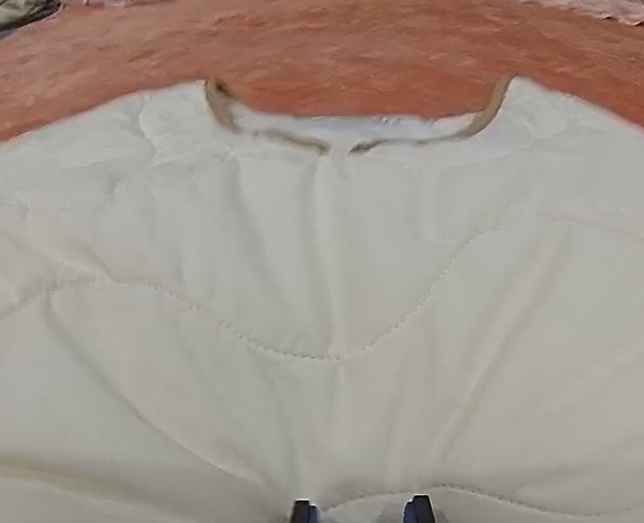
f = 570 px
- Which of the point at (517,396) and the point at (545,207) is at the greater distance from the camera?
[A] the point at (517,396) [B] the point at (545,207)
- B
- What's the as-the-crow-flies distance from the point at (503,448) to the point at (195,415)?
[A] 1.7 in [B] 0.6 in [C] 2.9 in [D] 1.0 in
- C
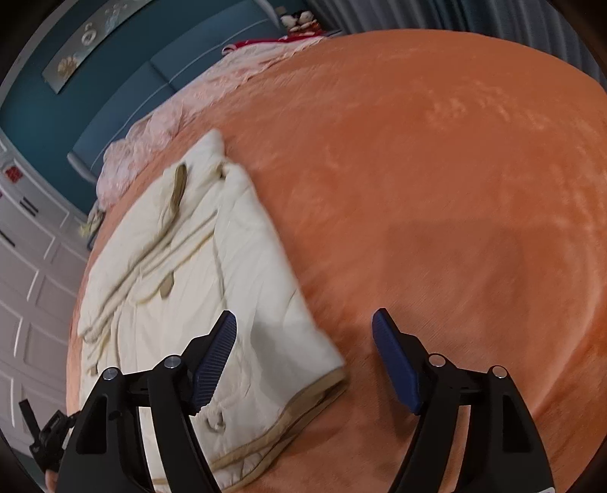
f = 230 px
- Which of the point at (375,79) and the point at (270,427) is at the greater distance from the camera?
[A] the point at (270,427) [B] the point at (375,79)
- B
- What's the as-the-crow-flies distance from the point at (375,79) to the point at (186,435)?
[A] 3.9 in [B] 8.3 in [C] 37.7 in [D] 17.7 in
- D
